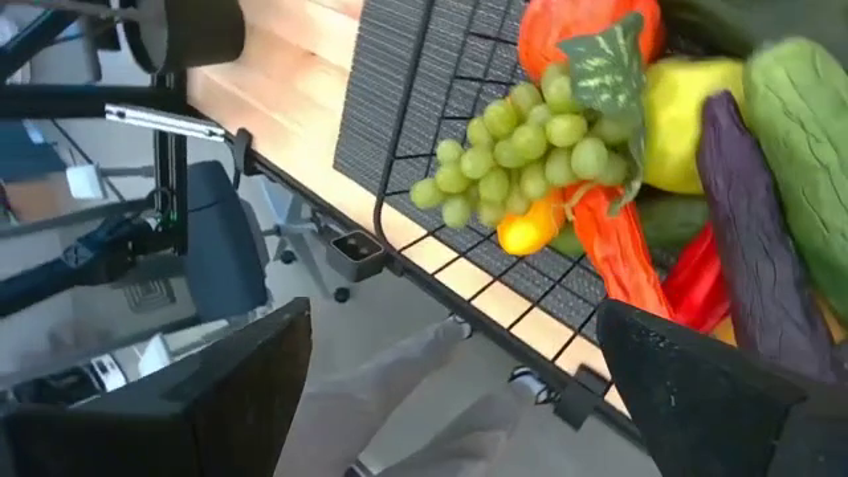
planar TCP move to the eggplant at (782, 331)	right by 14.0 centimeters, then down by 4.2 centimeters
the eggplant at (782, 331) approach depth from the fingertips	5.7 centimeters
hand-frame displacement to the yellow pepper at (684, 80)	right by 11.8 centimeters, then up by 5.6 centimeters, then forward by 12.6 centimeters
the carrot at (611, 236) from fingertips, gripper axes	right by 9.2 centimeters, then down by 2.3 centimeters, then forward by 12.2 centimeters
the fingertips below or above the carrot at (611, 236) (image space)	below
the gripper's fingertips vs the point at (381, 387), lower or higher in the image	higher
